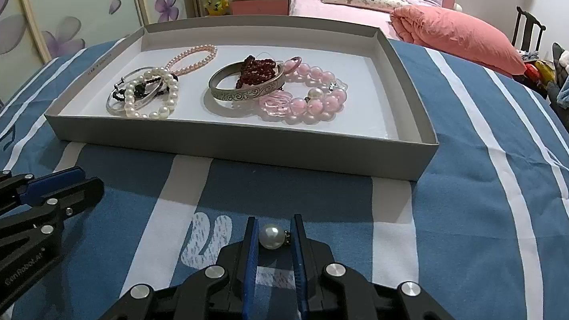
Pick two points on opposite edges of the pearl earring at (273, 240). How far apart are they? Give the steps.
Actual span ~ 1.3 cm
Edge pixels: (272, 250), (276, 225)
Span in pixels = sqrt((276 - 272)**2 + (250 - 225)**2) = 25 px
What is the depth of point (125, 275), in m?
0.110
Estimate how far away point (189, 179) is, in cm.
15.2
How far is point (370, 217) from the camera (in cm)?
13.2
